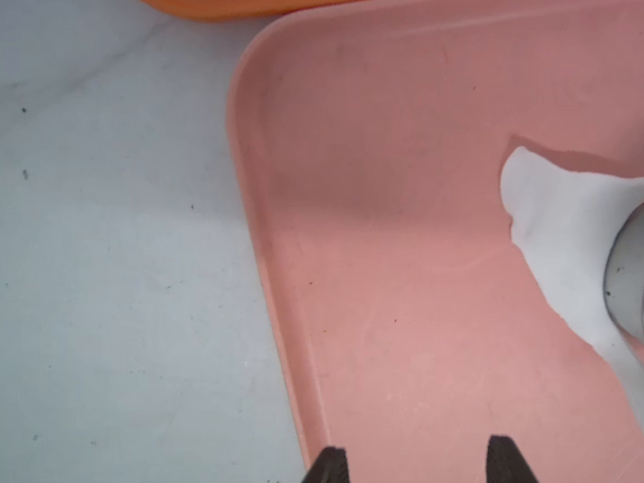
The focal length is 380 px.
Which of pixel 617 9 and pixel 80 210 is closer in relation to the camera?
pixel 617 9

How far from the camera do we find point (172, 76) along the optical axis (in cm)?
14.9

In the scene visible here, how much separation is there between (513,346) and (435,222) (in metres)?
0.064

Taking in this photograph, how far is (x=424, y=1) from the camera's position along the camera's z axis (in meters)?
0.131

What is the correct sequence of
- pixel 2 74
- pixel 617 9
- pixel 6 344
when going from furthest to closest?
1. pixel 6 344
2. pixel 2 74
3. pixel 617 9

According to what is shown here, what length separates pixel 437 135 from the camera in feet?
0.464

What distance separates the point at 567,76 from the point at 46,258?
8.43 inches

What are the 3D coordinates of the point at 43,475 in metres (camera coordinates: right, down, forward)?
(-0.122, 0.099, 0.195)

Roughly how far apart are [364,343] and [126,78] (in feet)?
0.431

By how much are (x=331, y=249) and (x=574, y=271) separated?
104mm

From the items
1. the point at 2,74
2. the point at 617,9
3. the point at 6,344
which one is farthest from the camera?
the point at 6,344

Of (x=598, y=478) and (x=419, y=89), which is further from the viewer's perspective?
(x=598, y=478)

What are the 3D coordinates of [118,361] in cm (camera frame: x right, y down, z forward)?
(-8.3, 4.8, 17.8)

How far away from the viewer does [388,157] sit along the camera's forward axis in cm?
14.5

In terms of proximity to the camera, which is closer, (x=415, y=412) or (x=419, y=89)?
(x=419, y=89)

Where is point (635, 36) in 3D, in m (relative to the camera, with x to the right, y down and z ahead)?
(0.118, -0.073, 0.124)

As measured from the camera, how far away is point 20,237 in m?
0.170

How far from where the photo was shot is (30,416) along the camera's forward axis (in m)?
0.189

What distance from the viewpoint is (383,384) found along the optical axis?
0.167 m

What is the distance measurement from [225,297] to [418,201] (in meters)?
0.088

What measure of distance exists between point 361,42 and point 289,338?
0.114m

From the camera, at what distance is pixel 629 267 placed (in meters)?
0.131

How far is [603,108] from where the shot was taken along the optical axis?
13.1cm
